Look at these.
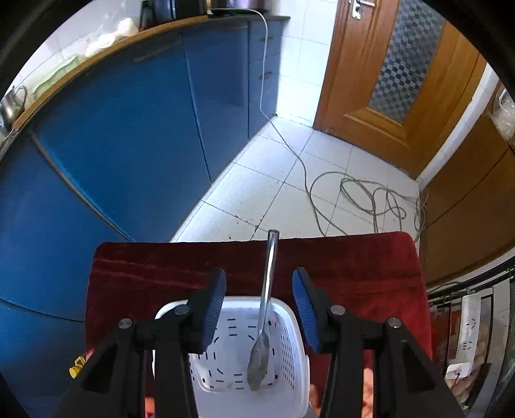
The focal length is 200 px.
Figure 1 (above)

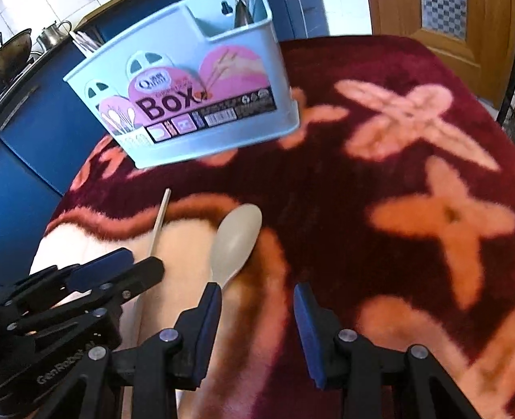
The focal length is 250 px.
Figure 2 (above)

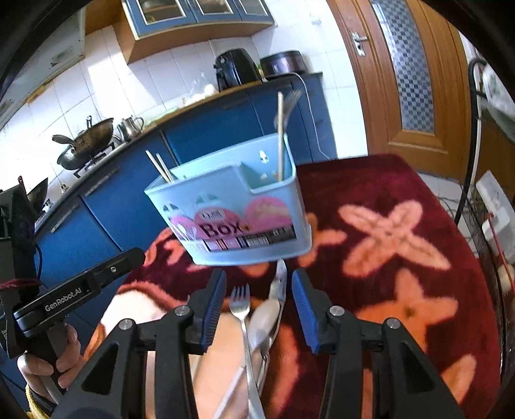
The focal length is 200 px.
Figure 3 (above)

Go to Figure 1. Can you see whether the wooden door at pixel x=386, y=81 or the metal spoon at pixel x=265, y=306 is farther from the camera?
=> Out of the wooden door at pixel x=386, y=81 and the metal spoon at pixel x=265, y=306, the one further from the camera is the wooden door.
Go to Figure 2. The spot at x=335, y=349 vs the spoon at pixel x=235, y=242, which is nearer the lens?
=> The spot at x=335, y=349 and the spoon at pixel x=235, y=242 differ in depth, and the closer of them is the spot at x=335, y=349.
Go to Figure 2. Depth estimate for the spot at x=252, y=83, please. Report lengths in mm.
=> Along the camera's viewing axis, the spot at x=252, y=83 is 175 millimetres out.
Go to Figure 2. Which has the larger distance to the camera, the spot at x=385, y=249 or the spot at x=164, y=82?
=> Checking the spot at x=385, y=249 against the spot at x=164, y=82, the farther from the camera turns out to be the spot at x=164, y=82.
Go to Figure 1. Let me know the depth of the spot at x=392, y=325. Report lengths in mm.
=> The camera's distance to the spot at x=392, y=325 comes out to 61 millimetres.
